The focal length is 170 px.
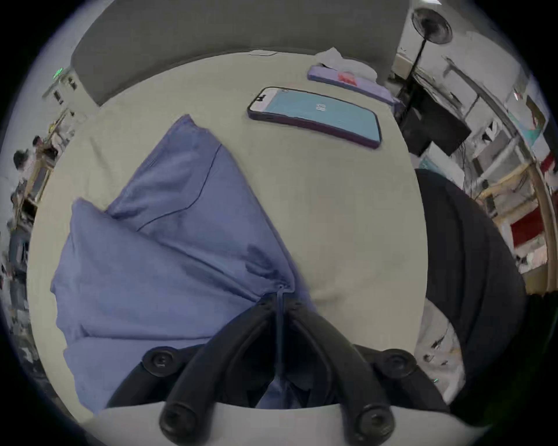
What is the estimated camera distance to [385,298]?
116 millimetres

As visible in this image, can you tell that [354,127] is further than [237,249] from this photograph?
Yes

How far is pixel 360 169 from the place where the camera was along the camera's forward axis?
15.3 centimetres

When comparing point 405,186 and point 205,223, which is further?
point 405,186

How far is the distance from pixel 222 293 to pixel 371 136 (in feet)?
0.698

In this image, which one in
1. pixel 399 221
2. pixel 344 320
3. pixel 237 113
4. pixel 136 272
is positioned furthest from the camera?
pixel 237 113

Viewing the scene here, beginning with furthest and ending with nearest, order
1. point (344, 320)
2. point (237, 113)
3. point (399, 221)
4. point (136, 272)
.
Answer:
point (237, 113)
point (399, 221)
point (344, 320)
point (136, 272)

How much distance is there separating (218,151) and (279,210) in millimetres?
72

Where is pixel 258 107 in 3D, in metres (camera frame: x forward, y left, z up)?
(0.167, 0.025, 0.141)

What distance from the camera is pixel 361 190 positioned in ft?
0.478

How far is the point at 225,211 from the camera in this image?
4.18 inches

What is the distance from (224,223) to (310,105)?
17.9 cm

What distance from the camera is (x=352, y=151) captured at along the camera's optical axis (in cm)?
16.1

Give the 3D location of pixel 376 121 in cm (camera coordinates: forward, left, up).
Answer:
(16.8, -13.0, 13.7)

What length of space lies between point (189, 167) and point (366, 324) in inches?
7.68

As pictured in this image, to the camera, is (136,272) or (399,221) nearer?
(136,272)

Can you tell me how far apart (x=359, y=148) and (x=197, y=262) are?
0.193 metres

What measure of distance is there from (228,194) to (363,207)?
117mm

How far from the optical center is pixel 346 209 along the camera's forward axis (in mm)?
139

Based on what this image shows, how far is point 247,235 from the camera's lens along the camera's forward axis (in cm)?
10.1

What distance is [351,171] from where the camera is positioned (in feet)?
0.499

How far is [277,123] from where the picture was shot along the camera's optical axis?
0.565 feet

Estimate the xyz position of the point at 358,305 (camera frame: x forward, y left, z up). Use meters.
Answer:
(0.115, -0.065, -0.067)
